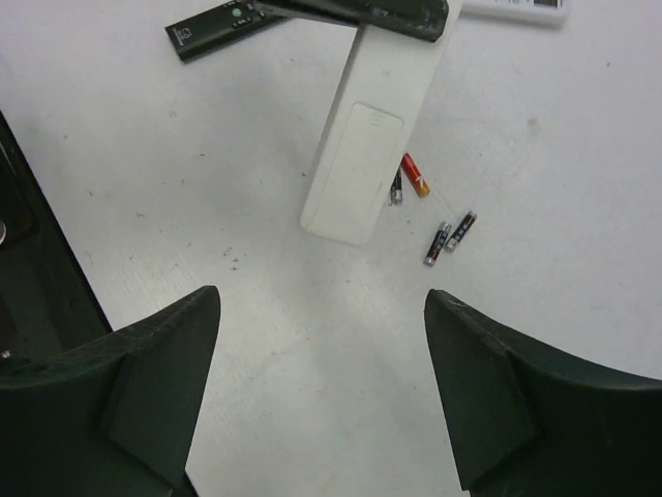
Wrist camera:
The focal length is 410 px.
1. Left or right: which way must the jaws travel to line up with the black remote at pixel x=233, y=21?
left
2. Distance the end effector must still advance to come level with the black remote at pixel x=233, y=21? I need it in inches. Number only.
13.8
